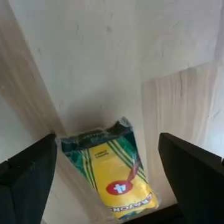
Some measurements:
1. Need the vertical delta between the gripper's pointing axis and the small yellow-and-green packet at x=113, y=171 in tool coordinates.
10 mm down.
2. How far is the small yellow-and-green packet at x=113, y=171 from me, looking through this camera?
103 mm.
